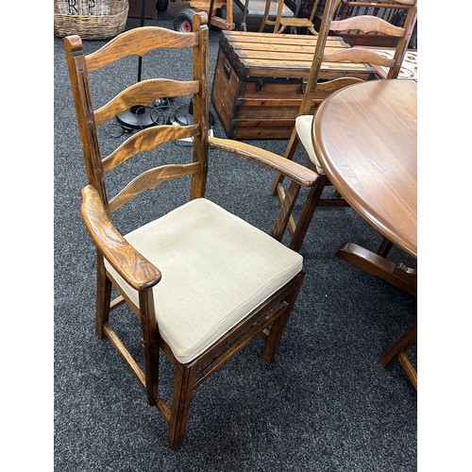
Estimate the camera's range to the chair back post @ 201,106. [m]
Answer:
Roughly 1.671 meters.
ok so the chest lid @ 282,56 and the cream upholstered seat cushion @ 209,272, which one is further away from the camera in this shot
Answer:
The chest lid.
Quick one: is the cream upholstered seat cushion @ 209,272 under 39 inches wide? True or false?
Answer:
True.
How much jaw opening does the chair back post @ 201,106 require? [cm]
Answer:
Roughly 4.0 centimeters.
